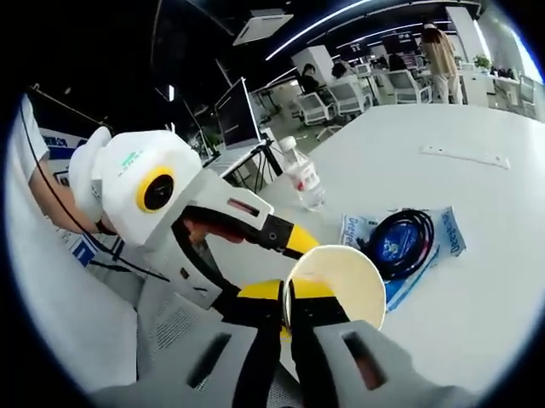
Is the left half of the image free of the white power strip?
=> yes
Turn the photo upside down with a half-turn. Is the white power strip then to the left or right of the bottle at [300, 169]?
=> left
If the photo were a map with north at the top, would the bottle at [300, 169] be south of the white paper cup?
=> no
